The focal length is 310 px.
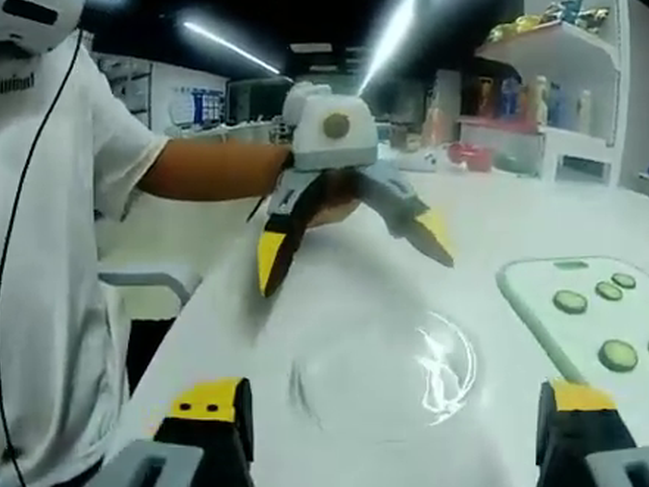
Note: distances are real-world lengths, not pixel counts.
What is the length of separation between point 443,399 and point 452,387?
11 millimetres

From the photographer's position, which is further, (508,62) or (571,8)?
(508,62)

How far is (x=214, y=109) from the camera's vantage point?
6.253 m

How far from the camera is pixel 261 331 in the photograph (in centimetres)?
21.4

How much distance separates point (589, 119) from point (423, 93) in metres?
5.960

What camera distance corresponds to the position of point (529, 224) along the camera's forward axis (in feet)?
1.262

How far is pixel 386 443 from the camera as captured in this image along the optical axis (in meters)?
0.126

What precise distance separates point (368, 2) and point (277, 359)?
512.3 centimetres

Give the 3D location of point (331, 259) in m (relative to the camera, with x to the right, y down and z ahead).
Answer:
(0.007, 0.016, 0.316)

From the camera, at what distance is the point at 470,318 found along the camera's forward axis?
0.209 metres

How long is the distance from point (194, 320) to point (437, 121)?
4.281 ft

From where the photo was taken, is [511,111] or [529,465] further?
[511,111]

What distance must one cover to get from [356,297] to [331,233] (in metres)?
0.146

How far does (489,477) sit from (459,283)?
7.22 inches

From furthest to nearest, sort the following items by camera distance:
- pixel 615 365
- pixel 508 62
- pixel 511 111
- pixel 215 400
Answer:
pixel 508 62
pixel 511 111
pixel 615 365
pixel 215 400

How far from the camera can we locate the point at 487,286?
0.248 m

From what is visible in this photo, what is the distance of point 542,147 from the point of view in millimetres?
728

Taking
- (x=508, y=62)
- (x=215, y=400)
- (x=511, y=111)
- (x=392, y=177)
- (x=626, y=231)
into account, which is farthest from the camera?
(x=508, y=62)

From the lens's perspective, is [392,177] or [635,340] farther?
[392,177]

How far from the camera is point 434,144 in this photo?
125.6 cm

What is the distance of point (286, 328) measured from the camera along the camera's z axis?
0.712ft

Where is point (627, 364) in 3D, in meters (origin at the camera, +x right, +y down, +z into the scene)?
(0.185, 0.083, 0.115)

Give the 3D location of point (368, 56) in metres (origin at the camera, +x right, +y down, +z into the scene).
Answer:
(0.734, -3.943, 5.679)
